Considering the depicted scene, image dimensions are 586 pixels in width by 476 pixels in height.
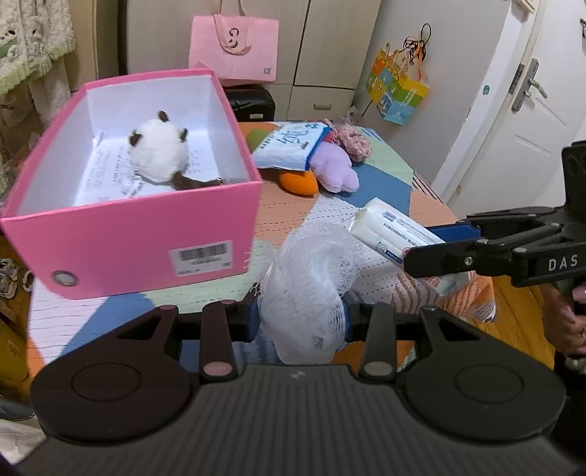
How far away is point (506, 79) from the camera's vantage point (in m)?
0.594

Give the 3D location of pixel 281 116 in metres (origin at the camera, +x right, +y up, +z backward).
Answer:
(-0.071, 0.516, -1.226)

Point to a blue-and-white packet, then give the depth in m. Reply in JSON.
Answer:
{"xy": [289, 147], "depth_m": 0.343}

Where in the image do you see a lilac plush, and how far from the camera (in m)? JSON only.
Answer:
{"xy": [335, 168], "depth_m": 0.354}

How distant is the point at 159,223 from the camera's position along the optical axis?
0.167 metres

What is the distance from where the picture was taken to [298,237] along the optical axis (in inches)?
5.00

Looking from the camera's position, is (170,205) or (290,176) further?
(290,176)

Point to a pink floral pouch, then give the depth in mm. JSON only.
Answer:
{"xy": [352, 141], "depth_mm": 395}

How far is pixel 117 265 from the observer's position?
17.9 cm

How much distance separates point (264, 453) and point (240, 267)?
215 mm

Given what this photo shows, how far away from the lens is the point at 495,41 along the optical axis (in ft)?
1.670

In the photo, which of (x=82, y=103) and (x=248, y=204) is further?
(x=82, y=103)

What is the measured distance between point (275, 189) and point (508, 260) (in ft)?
0.943

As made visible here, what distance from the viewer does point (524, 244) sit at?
11.0 cm

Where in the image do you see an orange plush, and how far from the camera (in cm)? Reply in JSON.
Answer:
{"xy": [299, 181], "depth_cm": 33.4}

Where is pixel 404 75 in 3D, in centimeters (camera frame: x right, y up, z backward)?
(37.8, 52.4, -79.7)

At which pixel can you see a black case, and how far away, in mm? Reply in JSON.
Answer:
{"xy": [253, 103], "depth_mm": 890}

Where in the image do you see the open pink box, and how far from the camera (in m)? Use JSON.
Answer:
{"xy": [121, 242], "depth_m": 0.165}

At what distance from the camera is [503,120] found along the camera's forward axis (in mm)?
696

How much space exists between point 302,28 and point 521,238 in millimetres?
1158

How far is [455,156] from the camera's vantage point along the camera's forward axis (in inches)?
32.35

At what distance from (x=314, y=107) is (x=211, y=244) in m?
1.213
